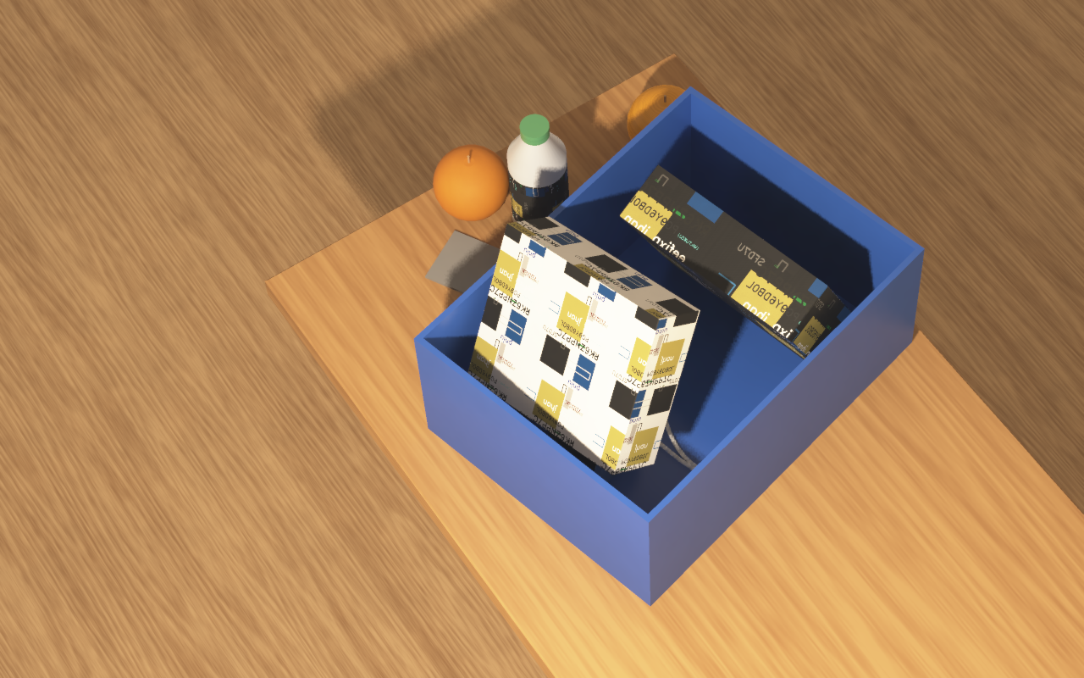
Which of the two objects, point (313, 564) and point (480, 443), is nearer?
point (480, 443)

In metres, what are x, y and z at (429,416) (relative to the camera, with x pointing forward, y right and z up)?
(2.680, -0.112, -0.077)

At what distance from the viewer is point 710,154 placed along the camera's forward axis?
108.78 inches

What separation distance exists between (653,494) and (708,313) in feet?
0.720

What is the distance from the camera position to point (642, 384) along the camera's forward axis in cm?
247.5

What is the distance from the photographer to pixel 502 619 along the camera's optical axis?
3.345m

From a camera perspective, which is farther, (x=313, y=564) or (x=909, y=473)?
(x=313, y=564)

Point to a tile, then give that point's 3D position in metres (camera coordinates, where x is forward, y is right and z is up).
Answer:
[462,262], at (2.809, -0.083, 0.080)

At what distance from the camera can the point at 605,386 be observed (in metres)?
2.502

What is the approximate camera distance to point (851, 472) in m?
2.659

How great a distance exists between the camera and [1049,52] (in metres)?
3.778

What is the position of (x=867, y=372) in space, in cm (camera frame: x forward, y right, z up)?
(268.2, 32.5, -3.3)

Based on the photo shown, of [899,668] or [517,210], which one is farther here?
[517,210]

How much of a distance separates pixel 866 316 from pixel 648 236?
8.88 inches

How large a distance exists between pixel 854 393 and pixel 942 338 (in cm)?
87.2

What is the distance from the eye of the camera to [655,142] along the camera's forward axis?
2.708 meters

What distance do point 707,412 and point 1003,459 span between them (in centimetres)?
29.6

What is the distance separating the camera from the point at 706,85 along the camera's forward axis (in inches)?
148.58
